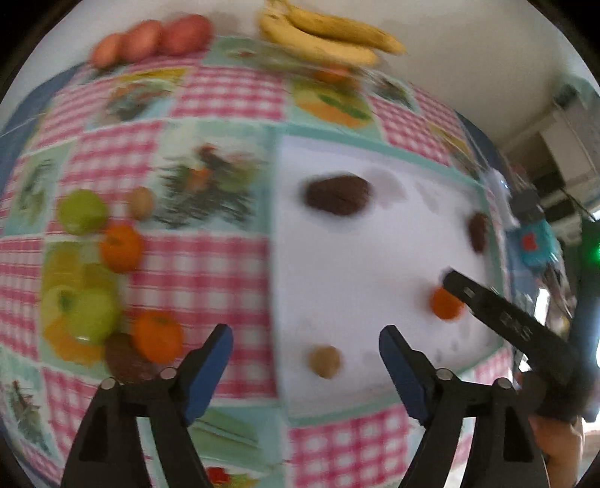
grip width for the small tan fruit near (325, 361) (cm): 2.5
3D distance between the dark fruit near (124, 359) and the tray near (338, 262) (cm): 17.9
